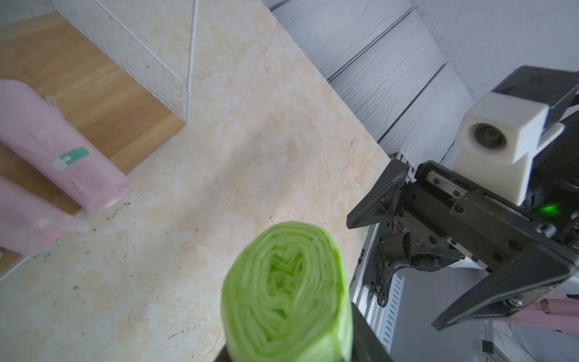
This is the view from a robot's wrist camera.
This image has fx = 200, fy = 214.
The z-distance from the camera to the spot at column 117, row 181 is 8.2 in.
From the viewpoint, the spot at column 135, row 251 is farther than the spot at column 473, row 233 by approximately 2.9 in.
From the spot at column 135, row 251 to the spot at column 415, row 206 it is 12.6 in.
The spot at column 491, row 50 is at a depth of 15.8 in.
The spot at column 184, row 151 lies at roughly 11.8 in from the camera.
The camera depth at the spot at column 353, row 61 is 20.6 in.
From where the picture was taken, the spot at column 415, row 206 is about 8.2 in away.
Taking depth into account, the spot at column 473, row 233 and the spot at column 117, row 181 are 13.3 in apart.
